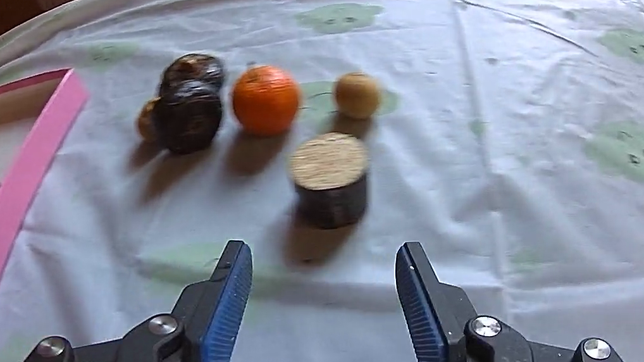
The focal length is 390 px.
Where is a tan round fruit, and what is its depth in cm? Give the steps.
Position in the image: (358, 93)
Opposite edges: (333, 95), (381, 95)
Span in pixels = 381 - 333 = 48 px
Actual span ≈ 2.6 cm
Depth = focal length × actual span / span in pixels = 390 × 2.6 / 48 = 21.1 cm
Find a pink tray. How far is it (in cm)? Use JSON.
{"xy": [7, 130], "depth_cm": 27.1}
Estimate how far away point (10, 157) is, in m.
0.24
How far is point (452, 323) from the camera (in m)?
0.08
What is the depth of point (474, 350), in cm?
7.1
